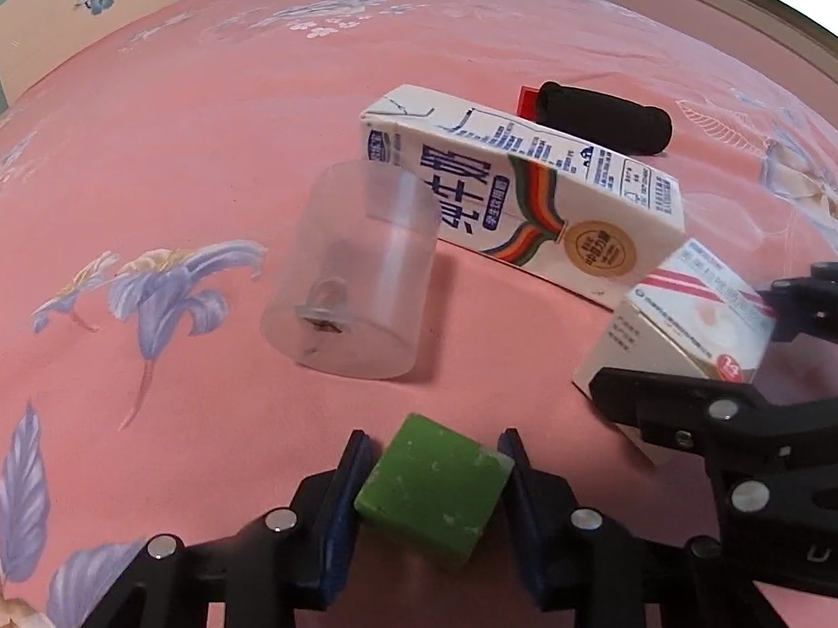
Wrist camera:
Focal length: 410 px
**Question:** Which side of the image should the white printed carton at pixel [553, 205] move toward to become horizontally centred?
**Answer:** left

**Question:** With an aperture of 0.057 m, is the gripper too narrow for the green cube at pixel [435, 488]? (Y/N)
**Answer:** N

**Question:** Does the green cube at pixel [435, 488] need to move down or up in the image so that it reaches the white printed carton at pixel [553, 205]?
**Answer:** up

